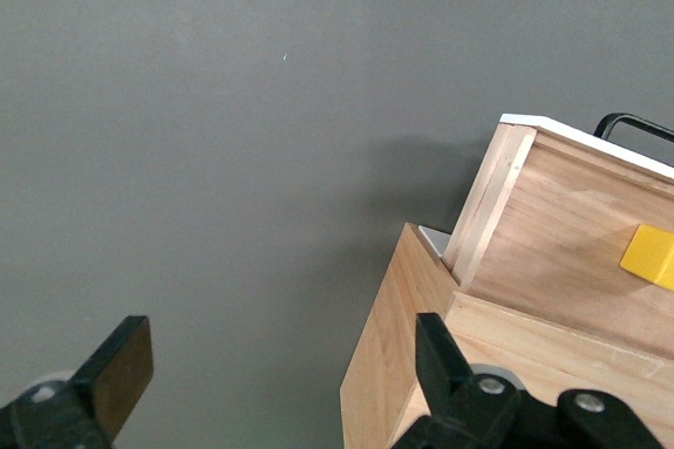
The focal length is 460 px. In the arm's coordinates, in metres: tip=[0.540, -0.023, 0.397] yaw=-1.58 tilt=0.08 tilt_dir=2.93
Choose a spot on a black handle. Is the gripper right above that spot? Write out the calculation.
Black handle: at (611, 120)
Spot straight below the gripper: (311, 168)
Offset right in the picture ≈ 0.275 m
Offset up in the picture ≈ 0.065 m
Picture right, in the arm's axes = (cos(yaw), sin(yaw)) = (cos(-1.58), sin(-1.58)) = (-0.009, -1.000)
Picture up, in the arm's axes = (-sin(yaw), cos(yaw)) = (1.000, -0.009)
Move = offset right × picture right + offset up × picture up = 0.275 × (-0.009, -1.000) + 0.065 × (1.000, -0.009) = (0.063, -0.276) m
Goal = tip + move = (0.540, -0.023) + (0.063, -0.276) = (0.603, -0.299) m
Length of the move = √(0.063² + (-0.276)²) = 0.283 m
Lined up (within 0.02 m)? 0.283 ≥ 0.02, so no
